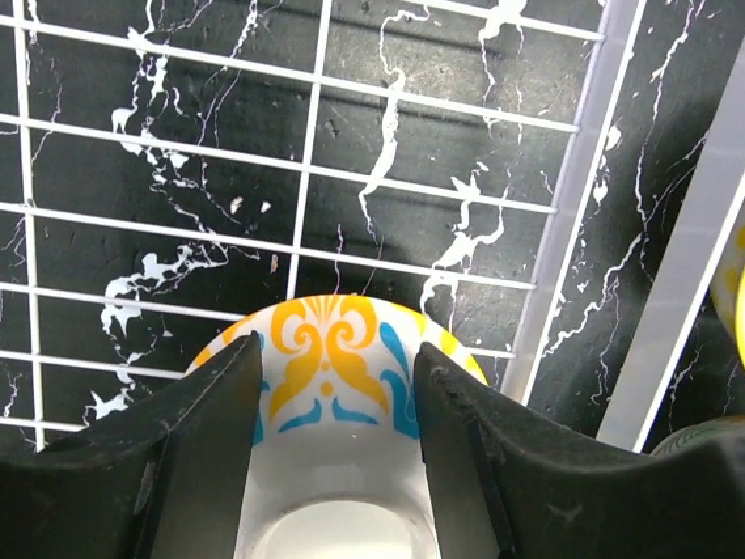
finger-to-bowl at (338, 509) gap:
43 millimetres.
